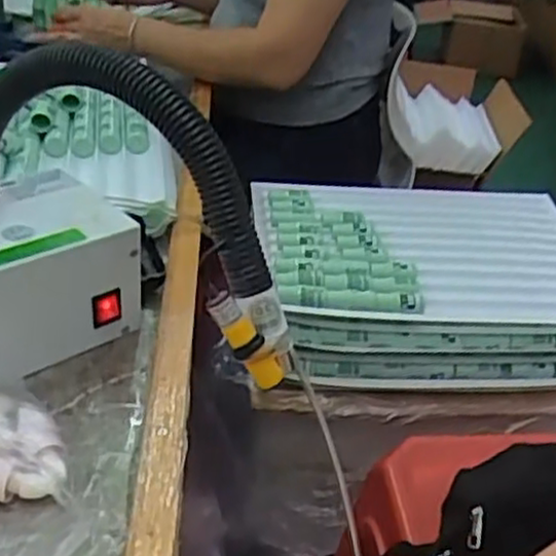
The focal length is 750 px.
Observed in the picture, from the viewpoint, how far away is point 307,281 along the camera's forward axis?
2.848ft

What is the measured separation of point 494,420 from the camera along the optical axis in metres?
0.916

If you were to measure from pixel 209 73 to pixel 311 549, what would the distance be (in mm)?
695

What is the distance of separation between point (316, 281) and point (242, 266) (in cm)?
39.7

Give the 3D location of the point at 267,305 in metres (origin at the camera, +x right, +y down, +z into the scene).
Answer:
(-0.006, 0.018, 0.487)

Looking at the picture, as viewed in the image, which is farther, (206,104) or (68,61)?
(206,104)

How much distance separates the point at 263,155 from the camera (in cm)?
133.0

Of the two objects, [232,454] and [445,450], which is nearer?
[445,450]

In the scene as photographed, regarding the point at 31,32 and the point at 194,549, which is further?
the point at 31,32

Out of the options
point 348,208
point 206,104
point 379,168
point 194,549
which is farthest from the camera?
point 379,168

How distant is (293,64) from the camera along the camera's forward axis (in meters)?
1.119

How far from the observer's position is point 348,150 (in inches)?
54.37

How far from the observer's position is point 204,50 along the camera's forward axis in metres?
1.085

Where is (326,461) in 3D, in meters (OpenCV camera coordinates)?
(0.064, 0.244, 1.001)

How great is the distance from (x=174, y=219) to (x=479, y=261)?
1.398ft

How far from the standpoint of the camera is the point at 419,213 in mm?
1074

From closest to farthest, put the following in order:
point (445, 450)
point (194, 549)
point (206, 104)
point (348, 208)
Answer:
point (445, 450), point (194, 549), point (348, 208), point (206, 104)

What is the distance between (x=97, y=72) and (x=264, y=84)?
2.316 ft

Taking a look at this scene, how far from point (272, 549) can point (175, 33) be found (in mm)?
740

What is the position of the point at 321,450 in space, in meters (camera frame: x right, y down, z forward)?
(0.058, 0.230, 1.006)

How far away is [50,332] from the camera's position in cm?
60.9

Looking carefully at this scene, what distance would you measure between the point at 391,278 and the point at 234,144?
0.502m

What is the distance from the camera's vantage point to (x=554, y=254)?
1004 millimetres
